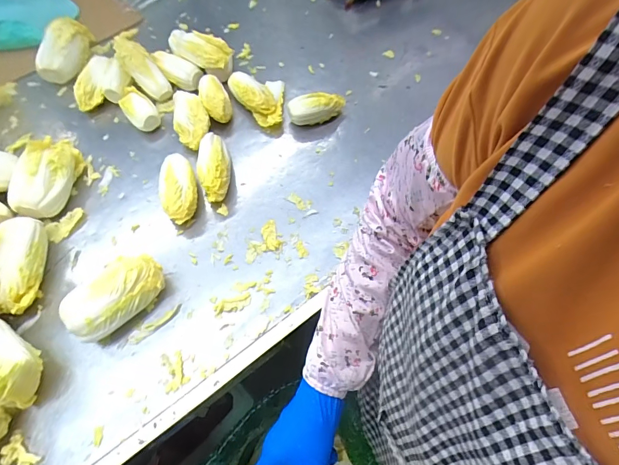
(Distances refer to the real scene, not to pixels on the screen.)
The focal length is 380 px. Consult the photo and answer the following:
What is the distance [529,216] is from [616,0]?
99 millimetres

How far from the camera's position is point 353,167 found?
2.234 ft

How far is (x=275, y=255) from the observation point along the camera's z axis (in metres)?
0.588

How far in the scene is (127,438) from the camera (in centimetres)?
45.9

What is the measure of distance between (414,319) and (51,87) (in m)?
0.884

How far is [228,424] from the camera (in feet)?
2.582

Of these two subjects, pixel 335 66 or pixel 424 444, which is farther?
pixel 335 66

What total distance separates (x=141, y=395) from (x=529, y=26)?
21.50 inches

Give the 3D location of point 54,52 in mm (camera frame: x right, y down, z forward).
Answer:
(-510, -360, 768)

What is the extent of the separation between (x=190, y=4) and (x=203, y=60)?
31.8 cm

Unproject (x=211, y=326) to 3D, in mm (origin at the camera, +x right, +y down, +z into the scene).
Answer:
(-138, 131, 537)

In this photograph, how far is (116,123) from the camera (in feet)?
2.390

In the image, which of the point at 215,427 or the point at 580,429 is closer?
the point at 580,429

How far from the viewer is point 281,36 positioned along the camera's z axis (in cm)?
84.8

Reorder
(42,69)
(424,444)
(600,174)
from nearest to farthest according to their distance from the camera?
(600,174)
(424,444)
(42,69)

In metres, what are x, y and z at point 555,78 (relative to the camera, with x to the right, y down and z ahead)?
(0.117, -0.073, 0.183)

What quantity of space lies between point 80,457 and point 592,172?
576 mm

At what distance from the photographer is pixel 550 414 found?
18.4 centimetres

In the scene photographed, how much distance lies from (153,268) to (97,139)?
35.1 centimetres

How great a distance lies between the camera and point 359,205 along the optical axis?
0.627m

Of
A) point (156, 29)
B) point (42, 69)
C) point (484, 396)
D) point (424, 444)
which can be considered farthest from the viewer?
point (156, 29)

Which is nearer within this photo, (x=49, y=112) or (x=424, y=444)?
(x=424, y=444)

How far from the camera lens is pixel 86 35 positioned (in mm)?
822
